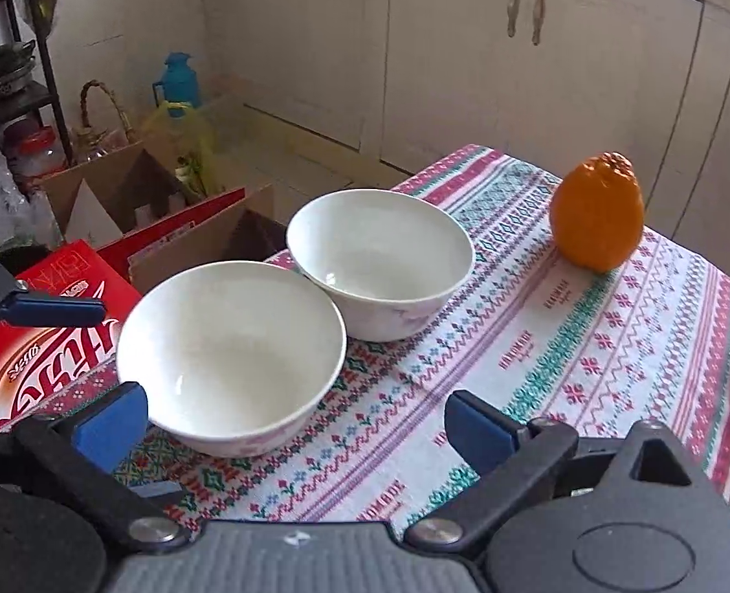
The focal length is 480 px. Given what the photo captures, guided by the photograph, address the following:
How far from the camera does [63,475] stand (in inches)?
2.43

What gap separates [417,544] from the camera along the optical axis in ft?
0.186

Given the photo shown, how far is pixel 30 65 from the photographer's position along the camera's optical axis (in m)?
0.999

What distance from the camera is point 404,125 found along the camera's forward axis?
1.267 metres

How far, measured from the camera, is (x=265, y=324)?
0.859 ft

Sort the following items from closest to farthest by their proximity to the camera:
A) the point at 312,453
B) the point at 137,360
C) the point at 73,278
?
the point at 137,360
the point at 312,453
the point at 73,278

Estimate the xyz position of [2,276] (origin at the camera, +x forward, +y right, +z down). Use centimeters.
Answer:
(18.9, -17.7, -0.8)

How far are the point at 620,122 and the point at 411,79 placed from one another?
1.818 feet

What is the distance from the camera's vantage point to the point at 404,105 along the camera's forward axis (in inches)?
48.50

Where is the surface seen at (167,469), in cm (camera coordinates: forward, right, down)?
(22.3, -9.9, 9.1)

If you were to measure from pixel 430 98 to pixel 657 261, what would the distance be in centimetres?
91.4

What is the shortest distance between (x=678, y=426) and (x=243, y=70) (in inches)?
67.12

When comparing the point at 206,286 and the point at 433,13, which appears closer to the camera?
the point at 206,286

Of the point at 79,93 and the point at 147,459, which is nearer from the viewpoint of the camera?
the point at 147,459

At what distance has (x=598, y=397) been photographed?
0.281 m

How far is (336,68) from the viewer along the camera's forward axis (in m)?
1.306

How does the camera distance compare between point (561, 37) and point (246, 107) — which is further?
point (246, 107)

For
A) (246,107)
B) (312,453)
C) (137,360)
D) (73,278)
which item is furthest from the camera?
(246,107)

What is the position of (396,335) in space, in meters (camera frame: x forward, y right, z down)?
(0.279, 0.018, 0.023)

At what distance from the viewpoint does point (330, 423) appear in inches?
10.09

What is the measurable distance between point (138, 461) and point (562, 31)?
104.4cm

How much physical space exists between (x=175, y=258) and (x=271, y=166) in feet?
3.057

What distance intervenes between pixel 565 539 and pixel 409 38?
1.249 meters
